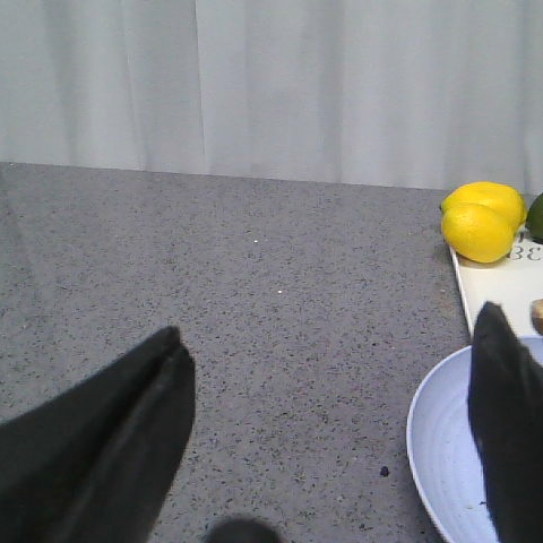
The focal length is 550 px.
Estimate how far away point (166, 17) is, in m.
0.667
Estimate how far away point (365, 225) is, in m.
0.652
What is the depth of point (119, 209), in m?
0.660
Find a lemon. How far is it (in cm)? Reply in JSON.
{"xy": [480, 234], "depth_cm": 54.5}
